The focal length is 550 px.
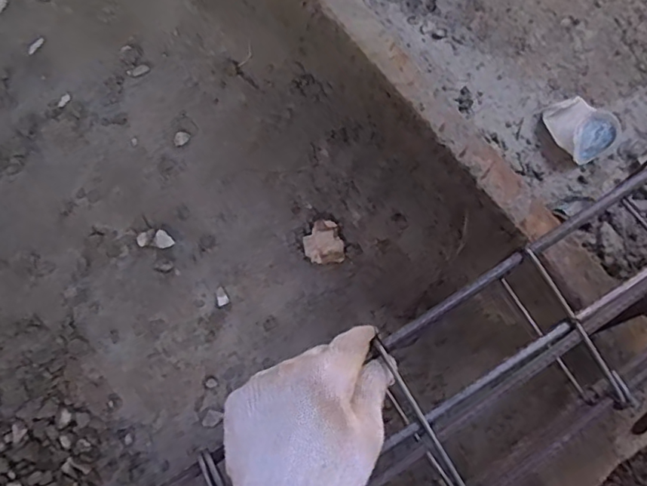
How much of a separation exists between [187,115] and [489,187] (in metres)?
0.49

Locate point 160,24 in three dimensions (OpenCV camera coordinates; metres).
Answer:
(-0.258, -0.347, 0.875)

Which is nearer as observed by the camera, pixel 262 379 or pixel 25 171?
pixel 262 379

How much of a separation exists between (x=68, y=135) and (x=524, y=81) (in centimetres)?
68.7

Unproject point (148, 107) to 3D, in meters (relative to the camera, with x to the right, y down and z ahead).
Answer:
(-0.275, -0.212, 0.863)

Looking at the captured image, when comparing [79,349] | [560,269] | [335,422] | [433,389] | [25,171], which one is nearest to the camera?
[335,422]

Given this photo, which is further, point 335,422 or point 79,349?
point 79,349

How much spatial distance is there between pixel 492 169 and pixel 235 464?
40.4 cm

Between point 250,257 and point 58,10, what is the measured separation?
1.771 ft

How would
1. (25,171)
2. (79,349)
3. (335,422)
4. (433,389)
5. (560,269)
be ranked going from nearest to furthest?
(335,422), (560,269), (433,389), (79,349), (25,171)

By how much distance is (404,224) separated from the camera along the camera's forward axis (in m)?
0.73

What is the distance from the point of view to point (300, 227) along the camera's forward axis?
79.2 centimetres

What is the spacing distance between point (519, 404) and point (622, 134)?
0.41 meters

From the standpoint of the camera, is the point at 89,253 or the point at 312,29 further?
the point at 89,253

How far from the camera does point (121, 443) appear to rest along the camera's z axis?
719 millimetres

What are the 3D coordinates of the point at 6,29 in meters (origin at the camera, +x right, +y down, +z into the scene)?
(-0.520, -0.350, 0.903)

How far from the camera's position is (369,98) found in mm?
681

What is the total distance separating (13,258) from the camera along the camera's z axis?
79.6cm

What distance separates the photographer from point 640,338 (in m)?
0.54

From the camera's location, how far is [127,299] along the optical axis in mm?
780

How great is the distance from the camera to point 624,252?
63.1cm

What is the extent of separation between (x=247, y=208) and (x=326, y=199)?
11.9cm

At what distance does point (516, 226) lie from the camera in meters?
0.58
